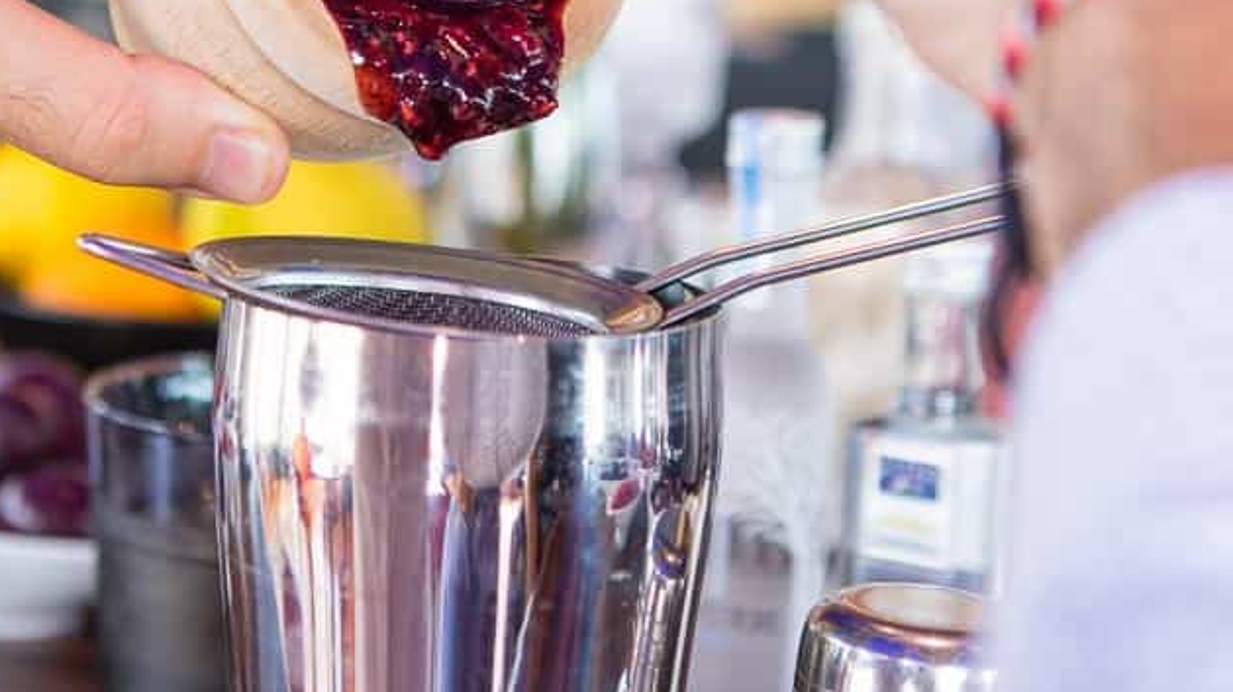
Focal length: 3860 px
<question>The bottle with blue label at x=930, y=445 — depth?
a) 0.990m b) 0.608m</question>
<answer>a</answer>
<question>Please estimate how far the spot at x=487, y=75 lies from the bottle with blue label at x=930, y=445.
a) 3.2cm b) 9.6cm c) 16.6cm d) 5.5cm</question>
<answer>c</answer>
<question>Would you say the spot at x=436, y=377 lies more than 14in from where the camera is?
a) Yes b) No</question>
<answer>a</answer>
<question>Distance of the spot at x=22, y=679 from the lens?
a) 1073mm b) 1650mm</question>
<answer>a</answer>
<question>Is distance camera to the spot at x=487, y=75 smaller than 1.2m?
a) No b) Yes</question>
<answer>b</answer>
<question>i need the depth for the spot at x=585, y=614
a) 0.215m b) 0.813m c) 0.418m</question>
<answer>b</answer>
